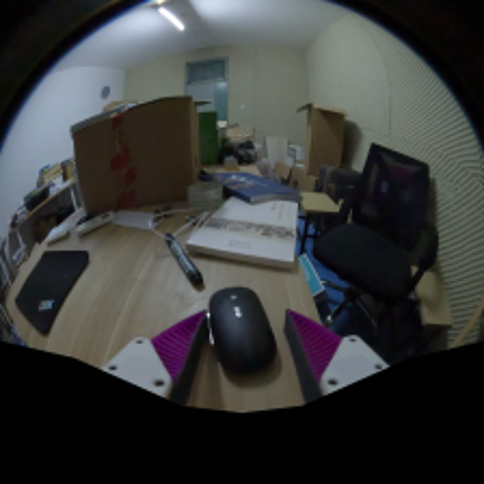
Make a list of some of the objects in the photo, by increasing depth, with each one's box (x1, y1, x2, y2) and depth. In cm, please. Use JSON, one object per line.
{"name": "black computer mouse", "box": [210, 287, 277, 374], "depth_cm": 14.8}
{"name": "black pen", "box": [164, 233, 203, 285], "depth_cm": 25.9}
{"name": "white book", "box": [186, 197, 298, 268], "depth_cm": 32.2}
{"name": "white power strip", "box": [76, 212, 115, 236], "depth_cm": 38.3}
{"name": "cardboard box", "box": [71, 97, 201, 214], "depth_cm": 42.6}
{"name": "blue book", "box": [214, 173, 302, 203], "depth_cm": 49.5}
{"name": "black office chair", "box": [313, 145, 439, 328], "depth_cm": 80.2}
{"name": "green box", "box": [199, 112, 220, 164], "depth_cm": 90.1}
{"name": "cardboard box", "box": [296, 104, 346, 177], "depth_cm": 151.2}
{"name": "cardboard box", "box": [290, 164, 318, 192], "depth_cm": 208.4}
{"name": "cardboard box", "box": [274, 162, 292, 184], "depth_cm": 264.9}

